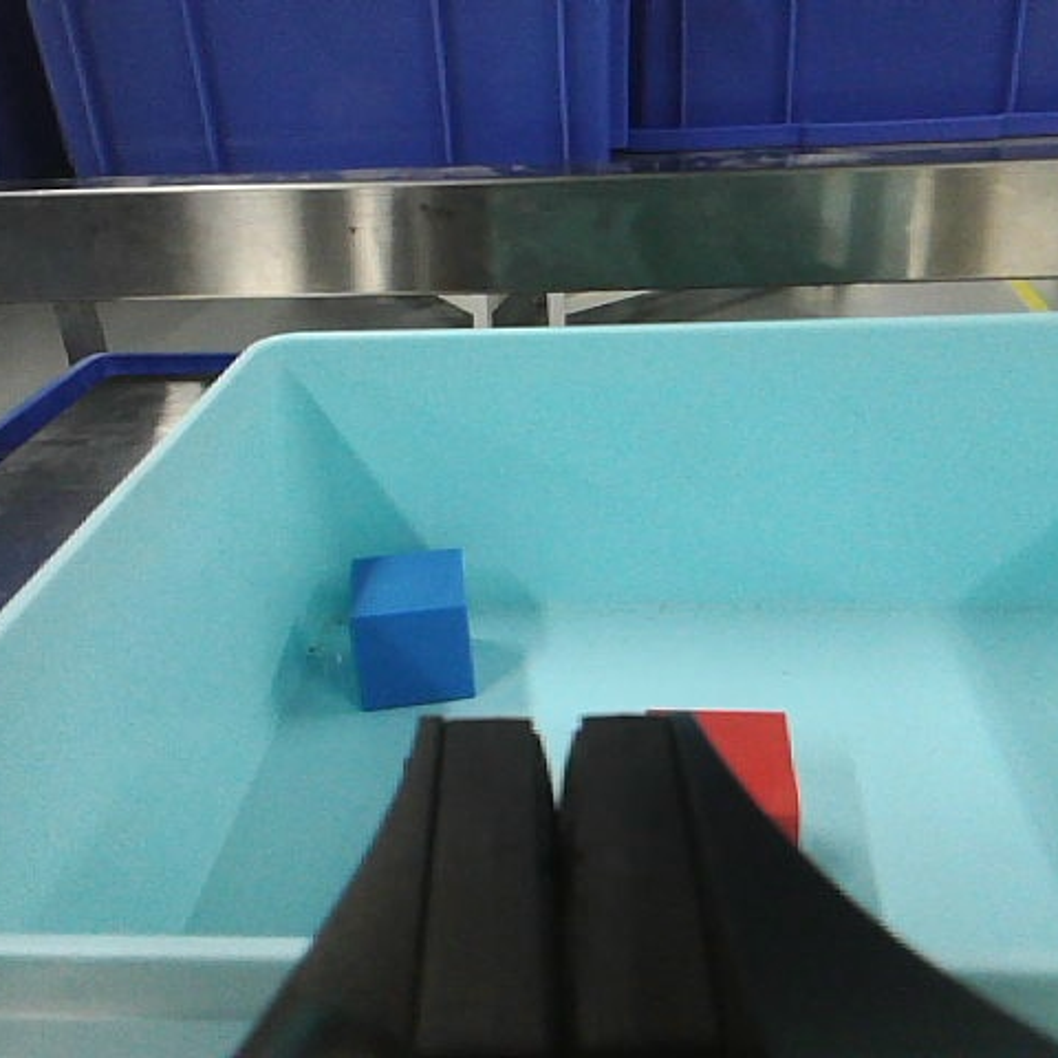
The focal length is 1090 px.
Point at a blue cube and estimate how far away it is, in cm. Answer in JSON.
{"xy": [408, 627], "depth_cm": 31.7}
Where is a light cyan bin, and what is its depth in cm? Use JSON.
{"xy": [111, 664], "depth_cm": 23.8}
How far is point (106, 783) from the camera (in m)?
0.23
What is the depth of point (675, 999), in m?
0.07
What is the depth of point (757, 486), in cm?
35.4
